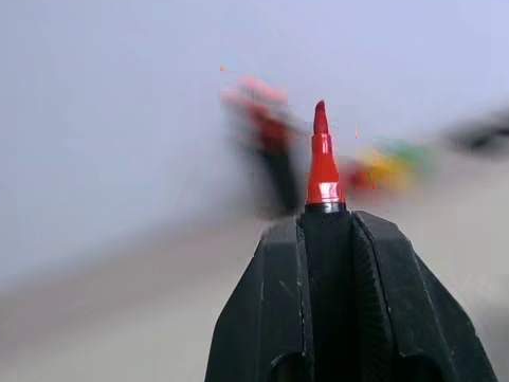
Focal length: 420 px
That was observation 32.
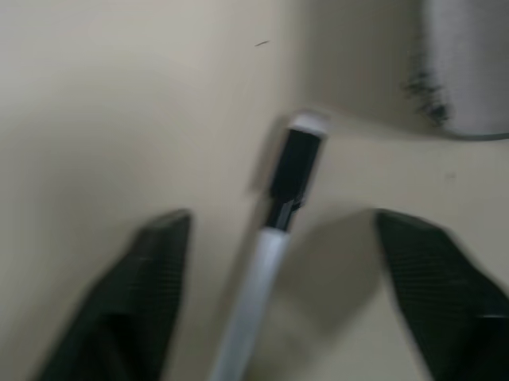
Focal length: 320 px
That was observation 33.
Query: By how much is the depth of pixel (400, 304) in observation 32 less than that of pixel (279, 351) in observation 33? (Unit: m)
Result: 0.036 meters
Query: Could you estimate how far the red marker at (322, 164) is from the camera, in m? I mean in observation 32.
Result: around 0.100 meters
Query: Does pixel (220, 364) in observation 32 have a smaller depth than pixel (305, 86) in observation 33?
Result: yes
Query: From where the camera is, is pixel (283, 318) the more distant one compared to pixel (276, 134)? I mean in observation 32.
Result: no
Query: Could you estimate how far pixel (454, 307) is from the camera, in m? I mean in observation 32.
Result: around 0.064 meters
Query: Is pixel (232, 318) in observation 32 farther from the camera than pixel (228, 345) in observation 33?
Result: no
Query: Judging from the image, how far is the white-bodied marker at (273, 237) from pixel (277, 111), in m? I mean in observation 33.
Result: around 0.043 meters
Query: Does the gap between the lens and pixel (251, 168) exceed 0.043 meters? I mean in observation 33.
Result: yes
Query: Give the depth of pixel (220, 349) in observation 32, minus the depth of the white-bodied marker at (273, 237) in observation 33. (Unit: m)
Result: -0.031 meters
